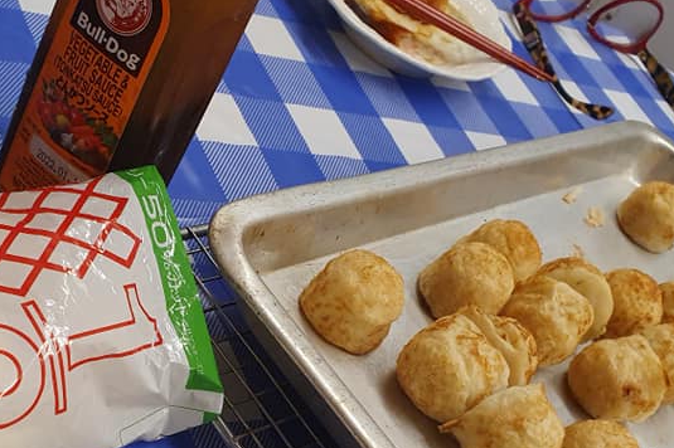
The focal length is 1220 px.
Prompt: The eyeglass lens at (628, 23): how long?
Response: It comes to about 44 mm.

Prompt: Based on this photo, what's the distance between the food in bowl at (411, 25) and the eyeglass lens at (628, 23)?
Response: Straight line: 246 mm.

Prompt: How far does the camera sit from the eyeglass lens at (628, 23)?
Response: Maybe 816 mm.

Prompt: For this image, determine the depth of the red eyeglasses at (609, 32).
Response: I'd estimate 803 mm.

